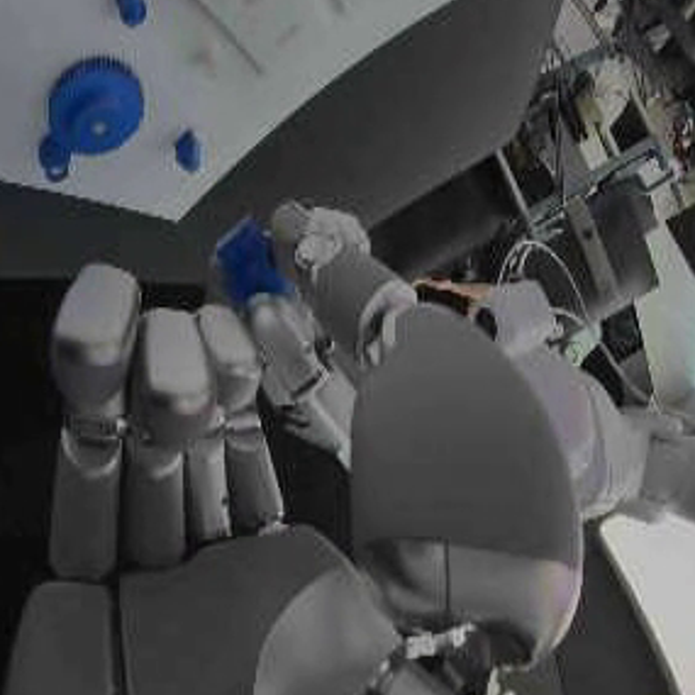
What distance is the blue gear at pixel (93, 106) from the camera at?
around 0.128 m
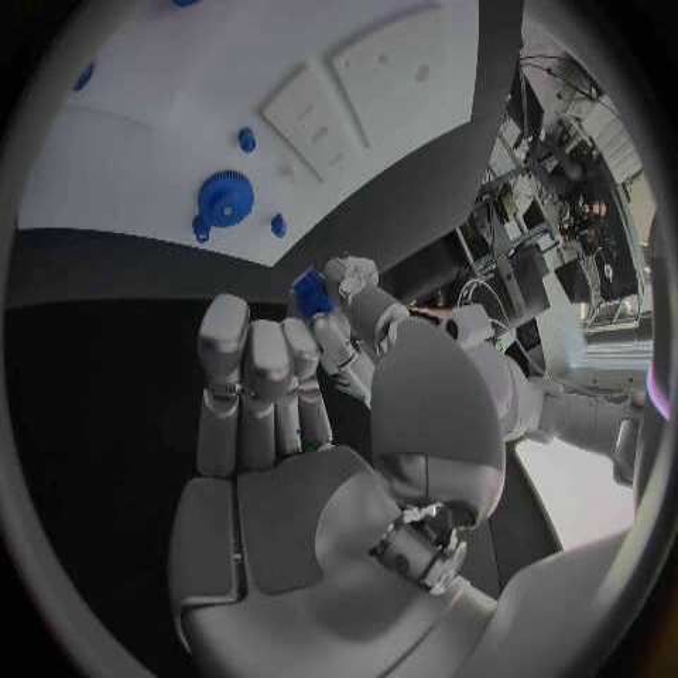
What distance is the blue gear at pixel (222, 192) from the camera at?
around 0.152 m
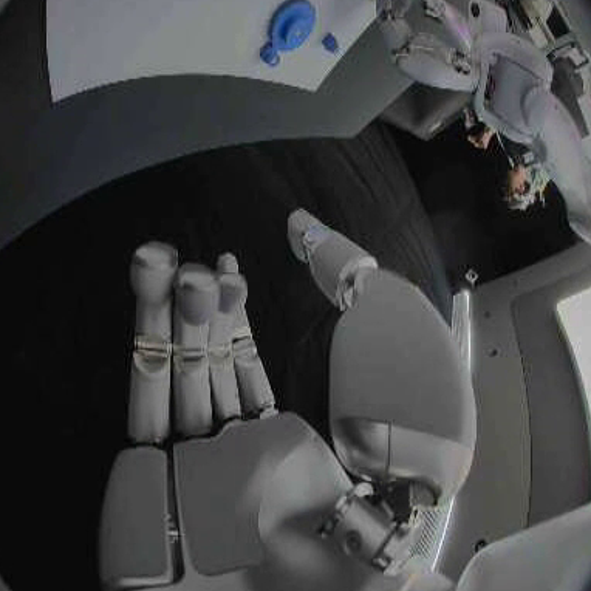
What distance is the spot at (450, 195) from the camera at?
around 2.486 m
